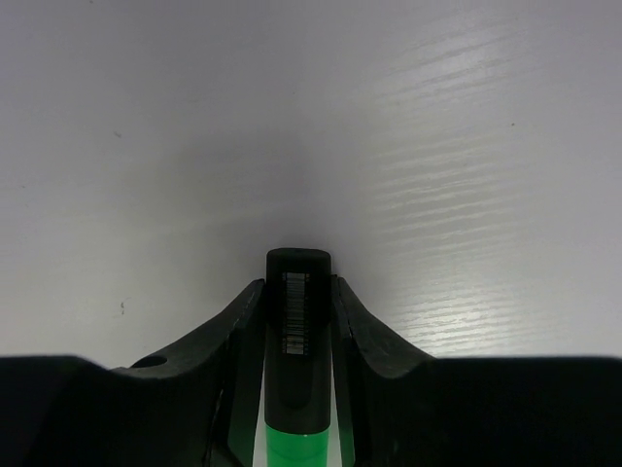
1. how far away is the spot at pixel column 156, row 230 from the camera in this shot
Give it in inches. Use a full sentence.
In this image, the depth of the spot at pixel column 156, row 230 is roughly 6.1 in.
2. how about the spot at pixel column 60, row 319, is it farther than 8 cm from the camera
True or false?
true
